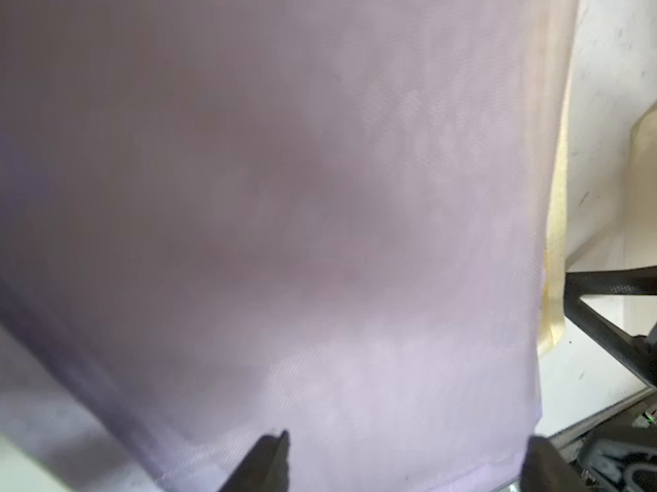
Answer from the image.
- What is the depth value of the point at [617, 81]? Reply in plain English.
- Somewhere near 15.9 centimetres.
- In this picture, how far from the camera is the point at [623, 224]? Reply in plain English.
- About 21.7 centimetres.
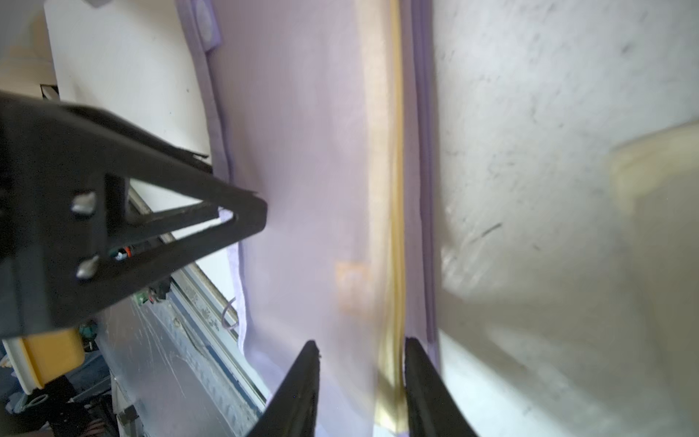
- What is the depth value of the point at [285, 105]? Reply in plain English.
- Somewhere near 10.5 centimetres.
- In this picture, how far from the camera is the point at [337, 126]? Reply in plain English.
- About 9.7 centimetres.
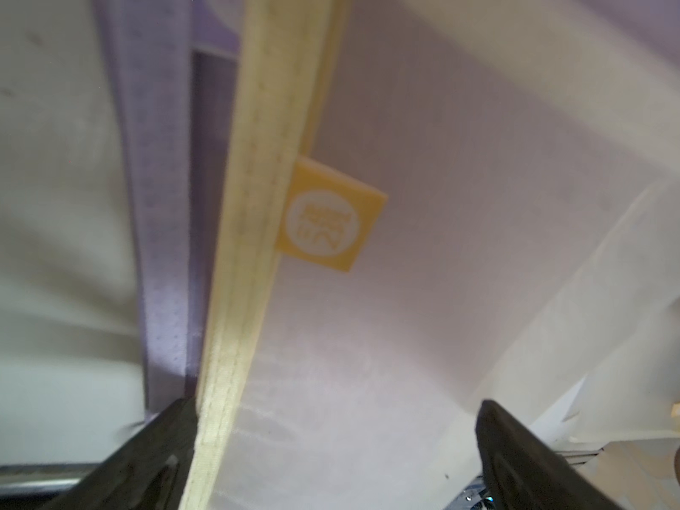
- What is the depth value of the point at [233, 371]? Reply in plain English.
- Somewhere near 11.0 centimetres.
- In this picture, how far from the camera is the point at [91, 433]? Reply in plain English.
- About 11.1 centimetres.
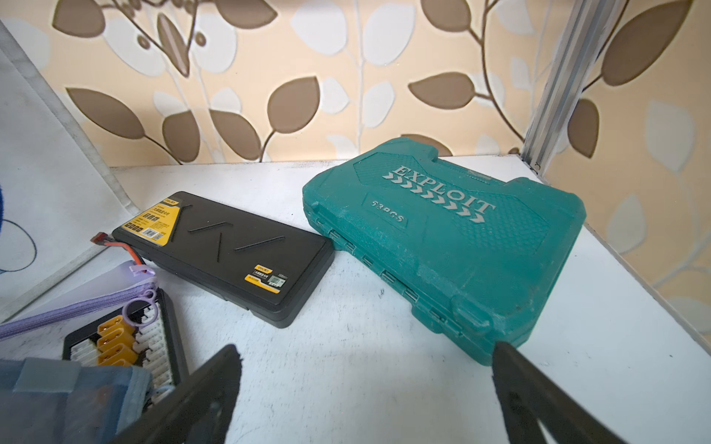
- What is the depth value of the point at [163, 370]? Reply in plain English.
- Somewhere near 18.6 centimetres.
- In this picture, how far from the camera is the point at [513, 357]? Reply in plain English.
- About 8.6 centimetres.
